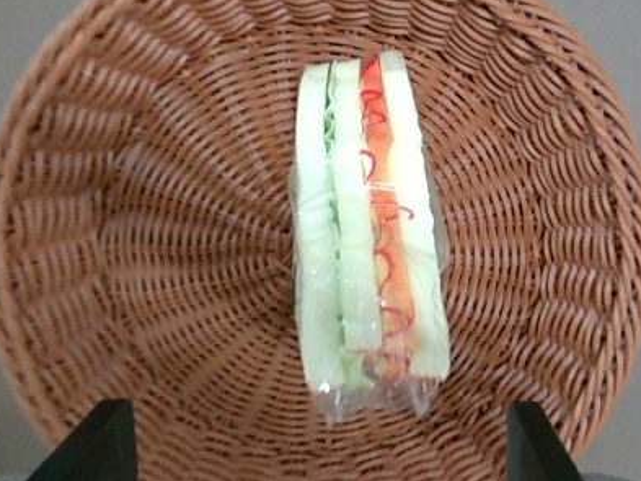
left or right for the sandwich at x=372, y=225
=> Right for the sandwich at x=372, y=225.
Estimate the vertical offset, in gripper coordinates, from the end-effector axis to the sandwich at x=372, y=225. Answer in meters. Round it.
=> The gripper should go 0.04 m up.
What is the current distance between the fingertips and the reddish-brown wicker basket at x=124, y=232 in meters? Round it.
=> Roughly 0.19 m.
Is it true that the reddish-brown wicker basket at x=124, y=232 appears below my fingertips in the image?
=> No.
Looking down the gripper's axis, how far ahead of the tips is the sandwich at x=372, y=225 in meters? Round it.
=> Around 0.06 m forward.
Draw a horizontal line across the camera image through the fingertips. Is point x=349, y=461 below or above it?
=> Point x=349, y=461 appears below the fingertips in the camera image.
